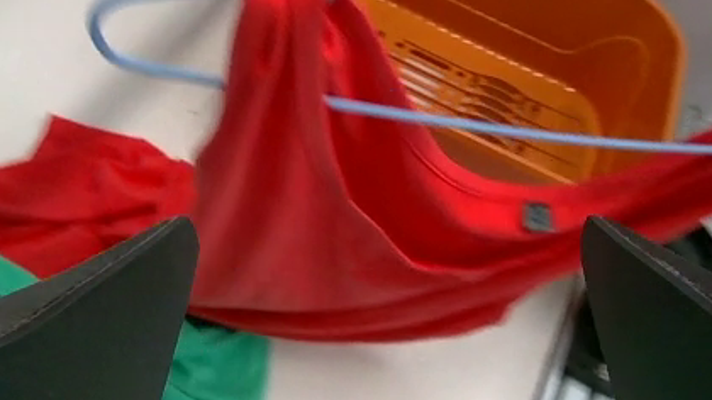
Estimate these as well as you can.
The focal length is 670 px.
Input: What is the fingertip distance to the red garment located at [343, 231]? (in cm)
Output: 18.3
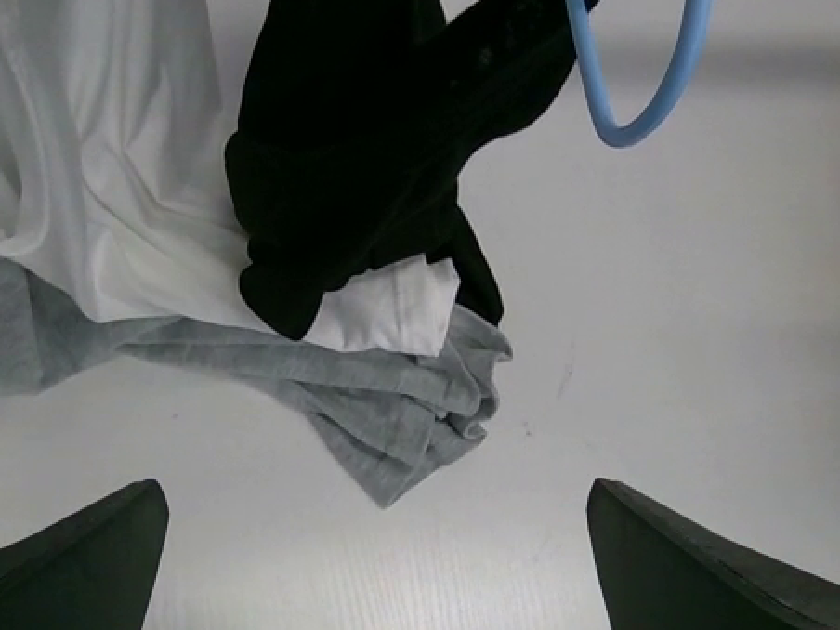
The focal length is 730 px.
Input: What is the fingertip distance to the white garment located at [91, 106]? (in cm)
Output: 30.0
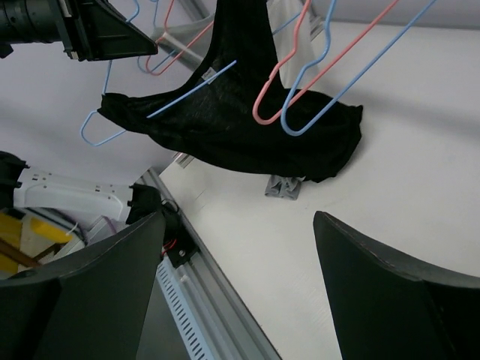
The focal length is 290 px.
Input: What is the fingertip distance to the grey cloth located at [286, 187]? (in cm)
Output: 44.9
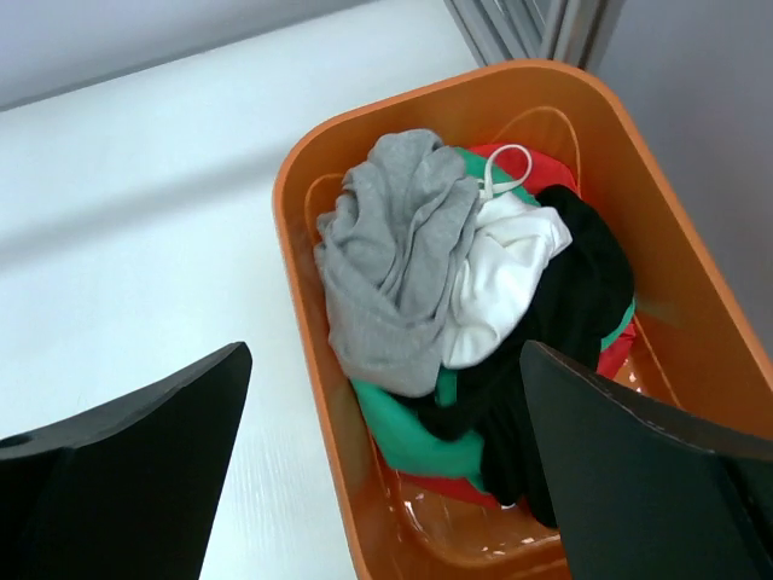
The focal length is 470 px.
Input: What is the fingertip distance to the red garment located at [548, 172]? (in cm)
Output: 32.9
